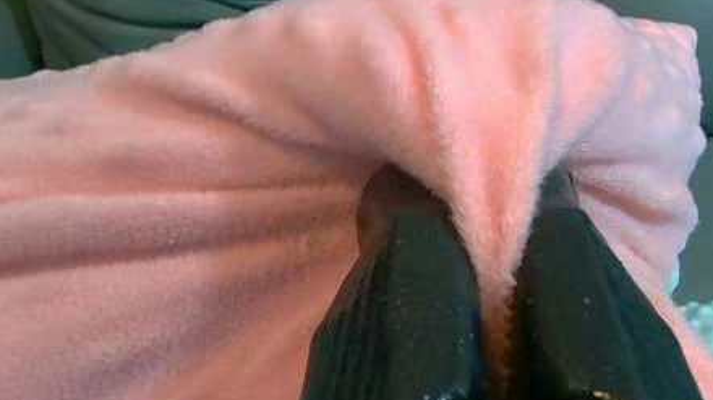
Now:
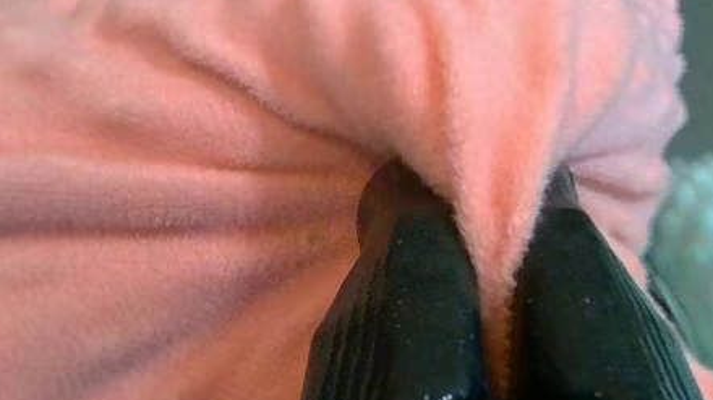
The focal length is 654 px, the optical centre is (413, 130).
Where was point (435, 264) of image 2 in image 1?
on the gripper
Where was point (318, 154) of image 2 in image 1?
moved
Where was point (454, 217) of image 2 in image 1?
on the gripper
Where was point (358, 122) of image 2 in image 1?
moved
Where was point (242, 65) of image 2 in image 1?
moved
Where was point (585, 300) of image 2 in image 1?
on the gripper
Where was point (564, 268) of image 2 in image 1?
on the gripper
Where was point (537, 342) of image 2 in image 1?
on the gripper
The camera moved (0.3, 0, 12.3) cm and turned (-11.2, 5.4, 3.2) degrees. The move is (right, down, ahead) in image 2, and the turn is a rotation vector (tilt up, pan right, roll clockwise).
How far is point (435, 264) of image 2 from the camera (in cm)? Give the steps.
Same point in image 1: it moves with the camera, so can't triangulate
Depth by eye ≈ 6.5 cm
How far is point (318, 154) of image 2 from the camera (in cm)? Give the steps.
Same point in image 1: it moved, so can't triangulate
Depth by eye ≈ 10.2 cm
